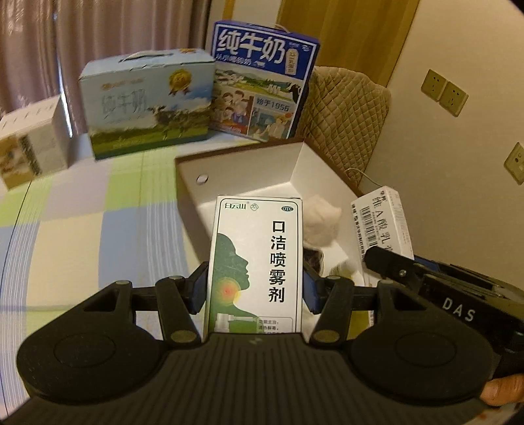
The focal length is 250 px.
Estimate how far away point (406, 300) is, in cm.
7.6
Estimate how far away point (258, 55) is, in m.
0.443
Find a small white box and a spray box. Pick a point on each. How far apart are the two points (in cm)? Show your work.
Small white box: at (379, 219), depth ~ 17.9 cm
Spray box: at (255, 259), depth ~ 13.7 cm
Offset in the image plane ~ 10.1 cm
Depth offset = 17.9 - 13.7 = 4.2 cm
Straight-line distance = sqrt(offset in the image plane**2 + depth offset**2) = sqrt(10.1**2 + 4.2**2) = 10.9 cm
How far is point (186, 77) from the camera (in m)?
0.416
